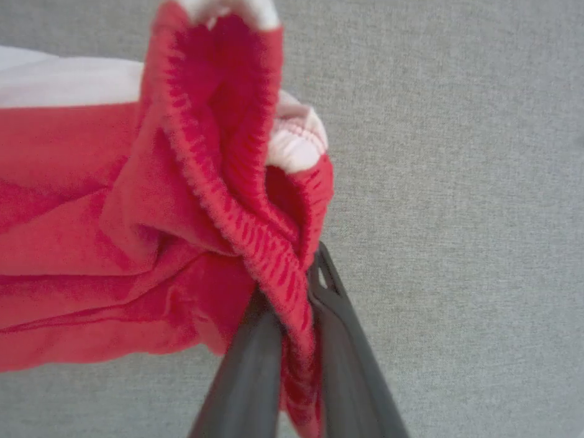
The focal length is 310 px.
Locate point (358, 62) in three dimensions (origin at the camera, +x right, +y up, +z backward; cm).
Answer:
(3.2, 7.4, -14.5)

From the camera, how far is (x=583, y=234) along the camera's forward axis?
17.8 centimetres

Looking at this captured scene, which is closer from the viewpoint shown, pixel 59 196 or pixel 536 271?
pixel 59 196

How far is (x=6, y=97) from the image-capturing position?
0.11m

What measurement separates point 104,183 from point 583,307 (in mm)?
264

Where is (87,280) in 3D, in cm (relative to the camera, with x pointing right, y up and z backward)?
(-8.0, -2.4, -11.9)

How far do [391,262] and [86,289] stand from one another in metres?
0.14

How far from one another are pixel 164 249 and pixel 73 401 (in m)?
0.09

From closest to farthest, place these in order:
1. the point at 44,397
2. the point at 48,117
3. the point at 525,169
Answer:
the point at 48,117, the point at 44,397, the point at 525,169

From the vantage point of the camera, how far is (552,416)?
0.615 ft

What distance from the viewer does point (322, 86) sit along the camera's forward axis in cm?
14.2

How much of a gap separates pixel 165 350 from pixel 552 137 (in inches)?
9.05

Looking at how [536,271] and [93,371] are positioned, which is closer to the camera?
[93,371]

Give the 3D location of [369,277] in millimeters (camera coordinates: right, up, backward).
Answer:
(39, -29, -152)

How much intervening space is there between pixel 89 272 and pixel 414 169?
14.9 cm

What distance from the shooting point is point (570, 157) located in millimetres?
174

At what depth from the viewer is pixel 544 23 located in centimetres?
17.0

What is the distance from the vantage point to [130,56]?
0.13 metres

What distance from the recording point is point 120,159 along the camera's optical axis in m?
0.11

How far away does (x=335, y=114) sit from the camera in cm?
14.4

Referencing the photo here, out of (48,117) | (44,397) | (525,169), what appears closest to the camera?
(48,117)

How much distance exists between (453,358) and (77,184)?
19.9 cm
